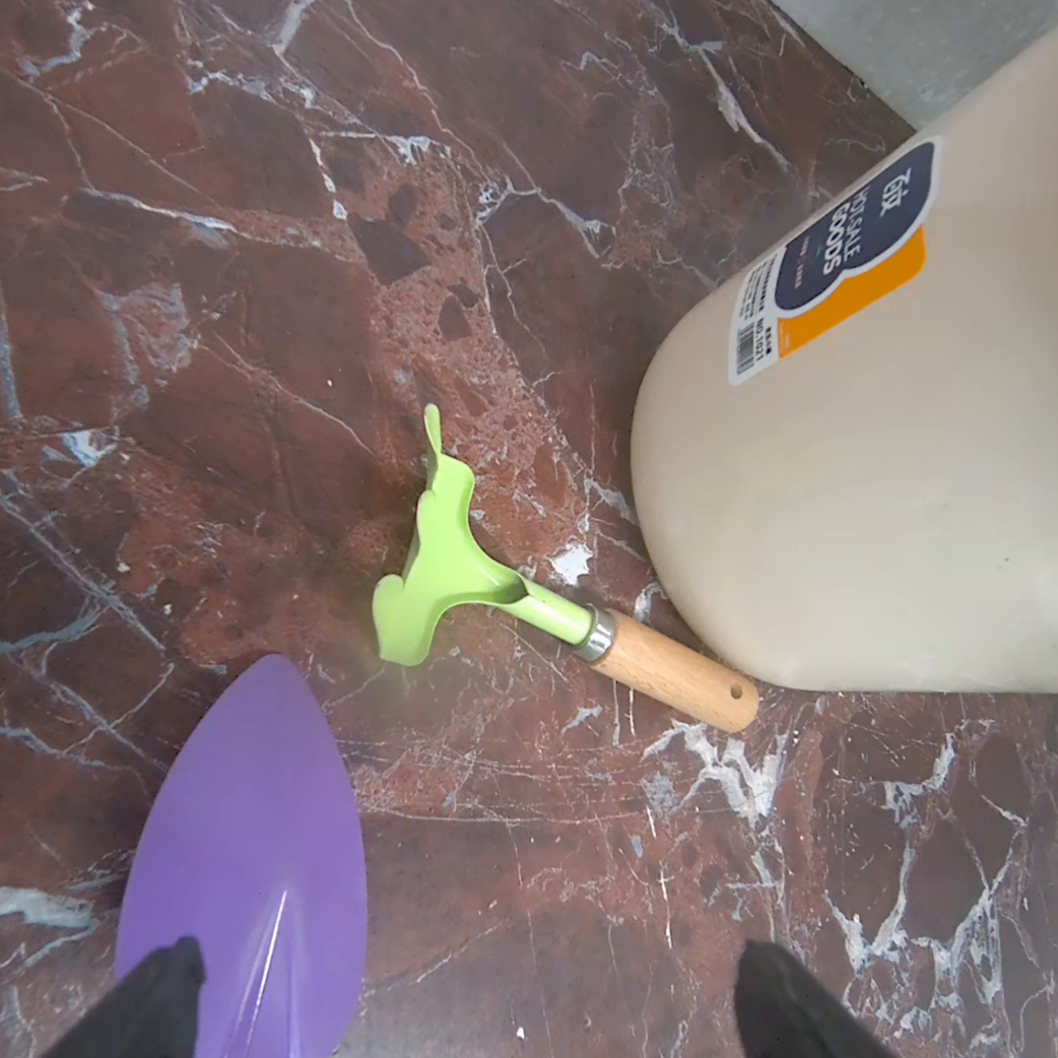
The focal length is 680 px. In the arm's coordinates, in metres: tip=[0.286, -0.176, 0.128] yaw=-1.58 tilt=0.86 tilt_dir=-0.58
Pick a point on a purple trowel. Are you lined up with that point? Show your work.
Purple trowel: pixel (248, 873)
Going straight down, the gripper lands at: (266, 882)
Offset right in the image ≈ -0.005 m
Offset up in the image ≈ 0.003 m
Image right, in the arm's axes = (cos(yaw), sin(yaw)) = (cos(-1.58), sin(-1.58)) = (-0.009, -1.000)
Image up, in the arm's axes = (-sin(yaw), cos(yaw)) = (1.000, -0.009)
Move = offset right × image right + offset up × image up = -0.005 × (-0.009, -1.000) + 0.003 × (1.000, -0.009) = (0.003, 0.005) m
Goal = tip + move = (0.286, -0.176) + (0.003, 0.005) = (0.289, -0.171) m
Length of the move = √(0.003² + 0.005²) = 0.006 m
Lined up (within 0.02 m)? 0.006 < 0.02, so yes
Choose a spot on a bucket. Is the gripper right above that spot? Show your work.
Bucket: pixel (999, 434)
Going straight down, the gripper lands at: (266, 882)
Offset right in the image ≈ 0.138 m
Offset up in the image ≈ 0.100 m
Image right, in the arm's axes = (cos(yaw), sin(yaw)) = (cos(-1.58), sin(-1.58)) = (-0.009, -1.000)
Image up, in the arm's axes = (-sin(yaw), cos(yaw)) = (1.000, -0.009)
Move = offset right × image right + offset up × image up = 0.138 × (-0.009, -1.000) + 0.100 × (1.000, -0.009) = (0.099, -0.139) m
Goal = tip + move = (0.286, -0.176) + (0.099, -0.139) = (0.385, -0.315) m
Length of the move = √(0.099² + (-0.139)²) = 0.171 m
Lined up (within 0.02 m)? 0.171 ≥ 0.02, so no
